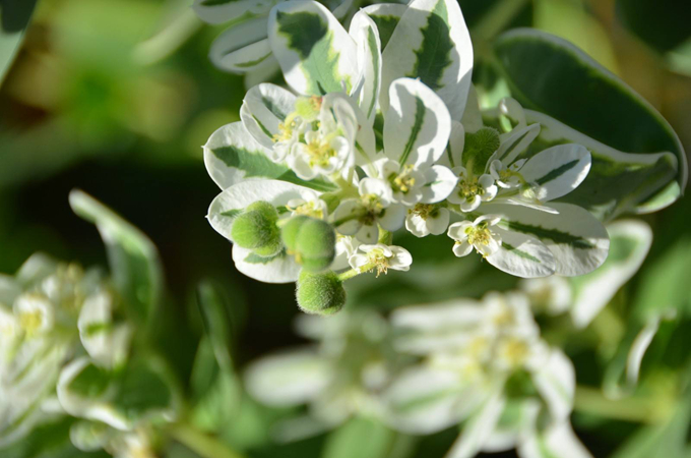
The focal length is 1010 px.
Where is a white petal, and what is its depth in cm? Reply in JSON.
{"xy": [416, 124], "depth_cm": 12.7}
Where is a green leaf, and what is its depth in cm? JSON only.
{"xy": [607, 171], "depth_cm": 14.8}
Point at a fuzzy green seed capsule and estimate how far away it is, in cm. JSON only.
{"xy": [310, 242], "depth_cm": 11.9}
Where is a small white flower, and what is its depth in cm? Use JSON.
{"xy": [369, 212], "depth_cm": 12.8}
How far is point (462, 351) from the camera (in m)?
0.193
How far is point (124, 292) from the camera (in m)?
0.190
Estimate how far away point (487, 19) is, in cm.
18.2
